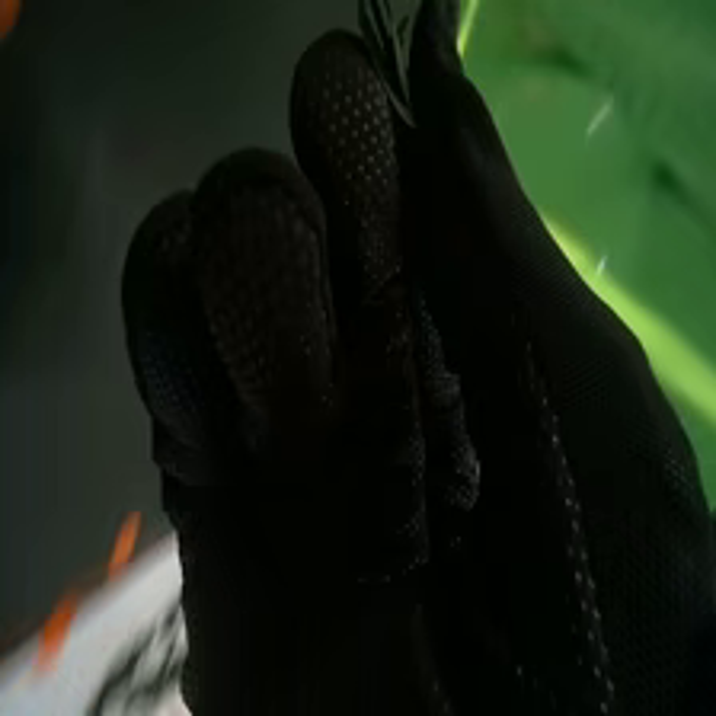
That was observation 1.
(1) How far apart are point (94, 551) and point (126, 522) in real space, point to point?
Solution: 0.015 metres
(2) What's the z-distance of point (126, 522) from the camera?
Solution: 0.163 metres
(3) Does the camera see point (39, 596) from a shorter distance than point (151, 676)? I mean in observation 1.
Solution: Yes
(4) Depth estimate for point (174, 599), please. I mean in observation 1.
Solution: 0.225 metres
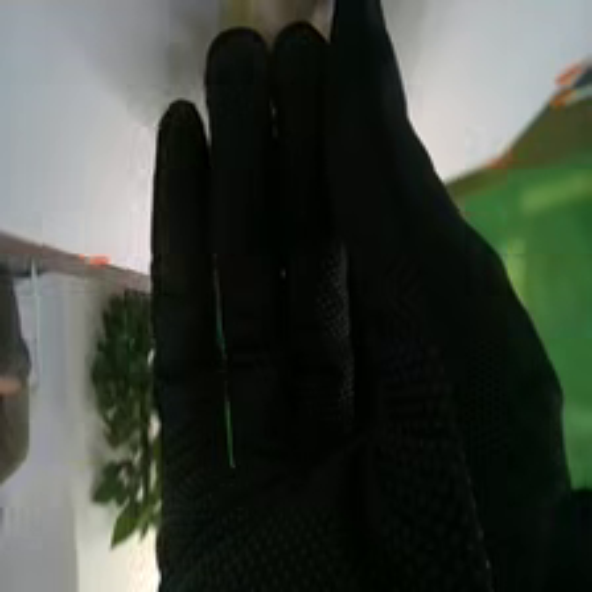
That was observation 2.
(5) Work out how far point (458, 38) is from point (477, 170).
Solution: 0.161 metres
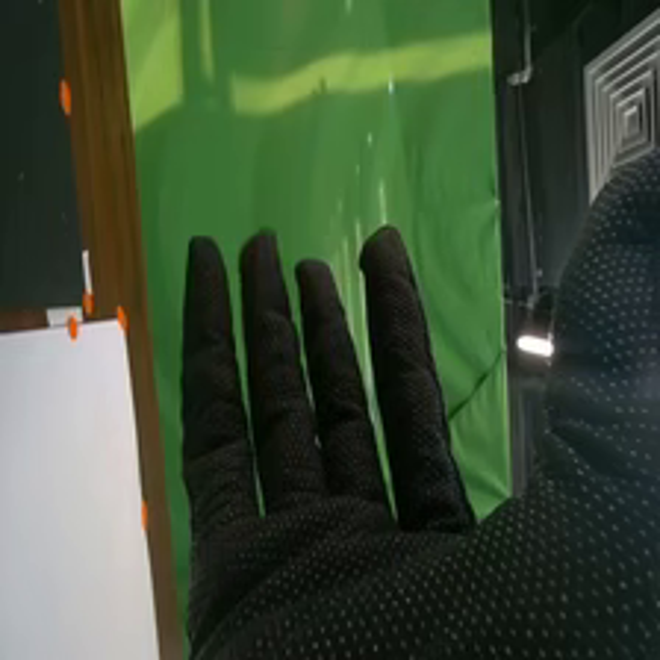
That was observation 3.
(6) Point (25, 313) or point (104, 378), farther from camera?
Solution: Point (104, 378)
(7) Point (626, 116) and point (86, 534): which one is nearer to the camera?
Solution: Point (86, 534)
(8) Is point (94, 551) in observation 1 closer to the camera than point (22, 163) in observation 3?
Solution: Yes
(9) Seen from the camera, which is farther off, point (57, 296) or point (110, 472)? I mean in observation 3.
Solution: Point (110, 472)
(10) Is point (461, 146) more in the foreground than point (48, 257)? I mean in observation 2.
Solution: No
